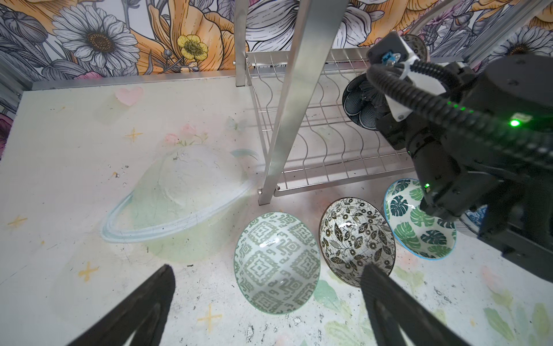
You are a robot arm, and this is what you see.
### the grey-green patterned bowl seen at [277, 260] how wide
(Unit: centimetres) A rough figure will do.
About 12 cm across.

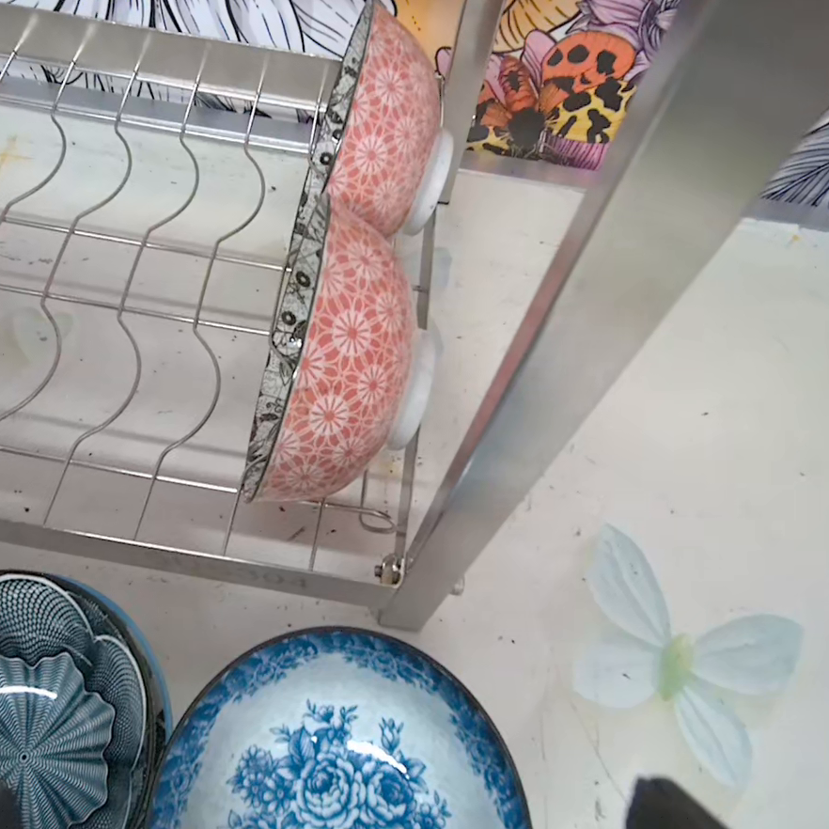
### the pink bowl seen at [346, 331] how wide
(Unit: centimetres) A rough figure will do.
About 5 cm across.

